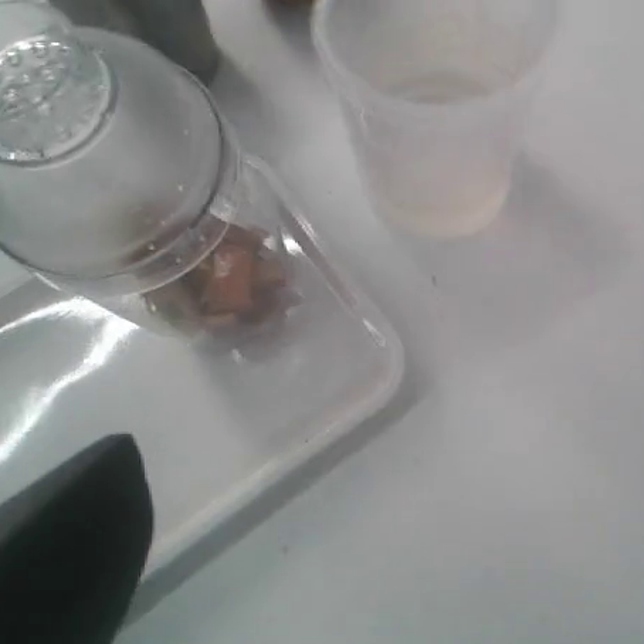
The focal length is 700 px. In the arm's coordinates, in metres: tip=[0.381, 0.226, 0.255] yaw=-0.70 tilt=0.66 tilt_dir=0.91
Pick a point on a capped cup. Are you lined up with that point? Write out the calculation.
Capped cup: pixel (117, 185)
Spot straight below the gripper: (418, 519)
Gap right in the image ≈ -0.096 m
Gap up in the image ≈ 0.097 m
Image right, in the arm's axes = (cos(yaw), sin(yaw)) = (cos(-0.70), sin(-0.70)) = (0.765, -0.644)
Image up, in the arm's axes = (-sin(yaw), cos(yaw)) = (0.644, 0.765)
Move = gap right · image right + gap up · image up = -0.096 · (0.765, -0.644) + 0.097 · (0.644, 0.765) = (-0.011, 0.136) m
New position = tip + move = (0.381, 0.226) + (-0.011, 0.136) = (0.370, 0.362) m
Distance to move = √((-0.011)² + 0.136²) = 0.136 m
Lined up (within 0.02 m)? 0.136 ≥ 0.02, so no
